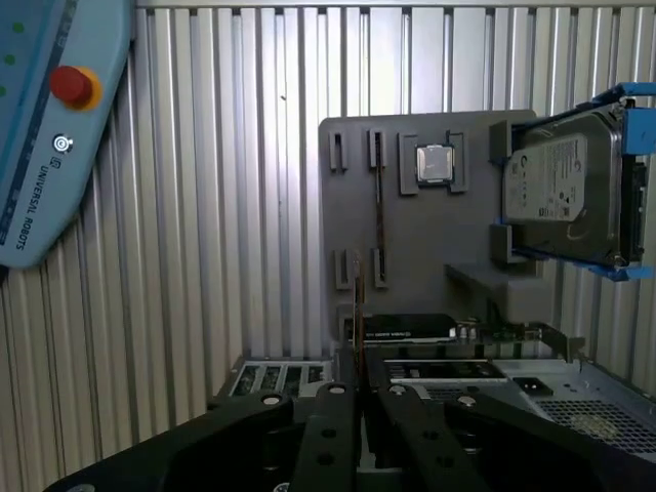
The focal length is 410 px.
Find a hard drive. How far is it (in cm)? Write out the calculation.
Position in the image: (572, 190)
Opposite edges: (571, 258), (576, 113)
Span in pixels = sqrt((576 - 571)^2 + (258 - 113)^2) = 145 px
Physical span: about 9.9 cm
Depth = focal length * physical span / span in pixels = 410 * 9.9 / 145 = 28.0 cm
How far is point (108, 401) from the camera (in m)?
0.41
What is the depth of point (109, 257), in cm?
39.2
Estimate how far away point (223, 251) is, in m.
0.39
